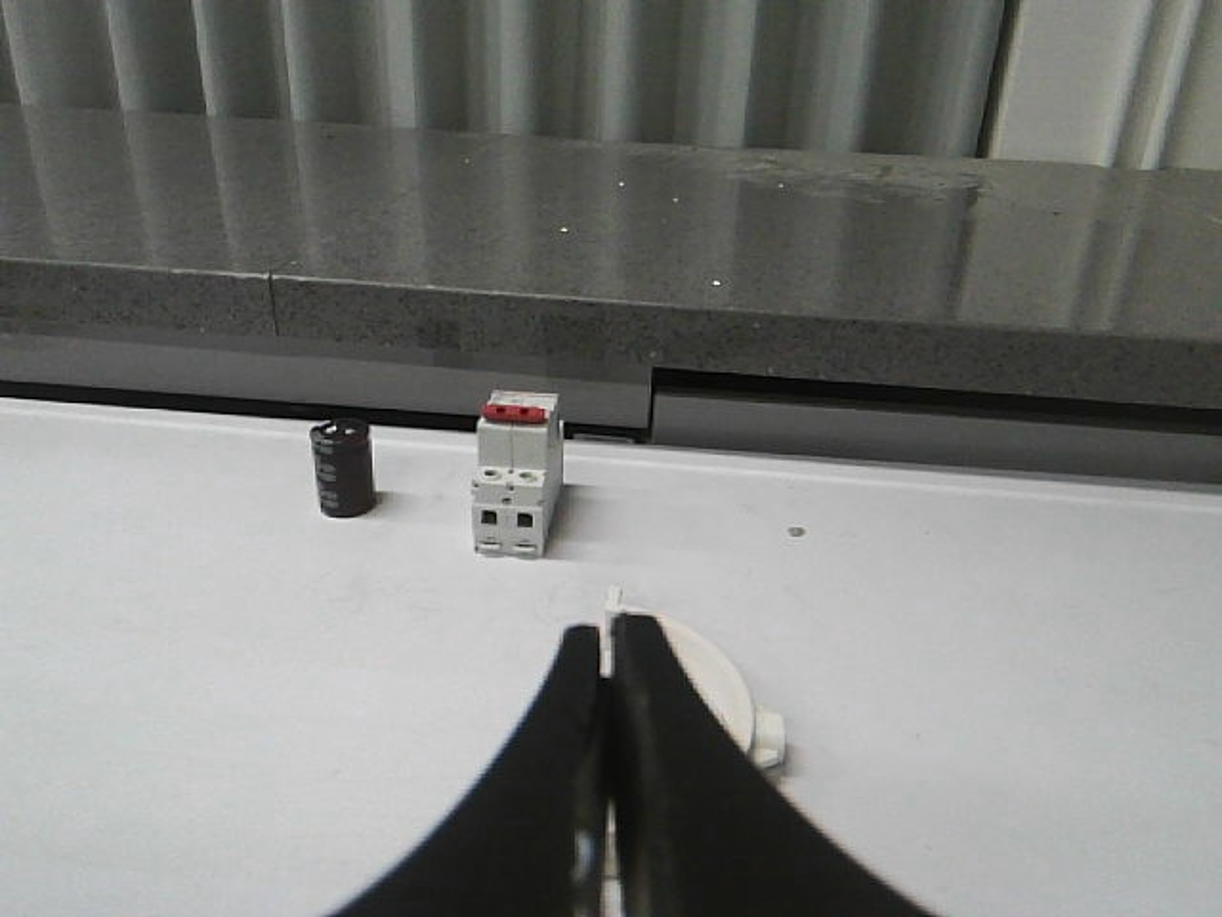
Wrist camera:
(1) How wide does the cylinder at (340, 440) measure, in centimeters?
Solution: 2.8 cm
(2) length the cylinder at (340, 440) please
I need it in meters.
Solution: 0.053 m
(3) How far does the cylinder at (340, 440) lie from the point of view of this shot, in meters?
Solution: 0.492 m
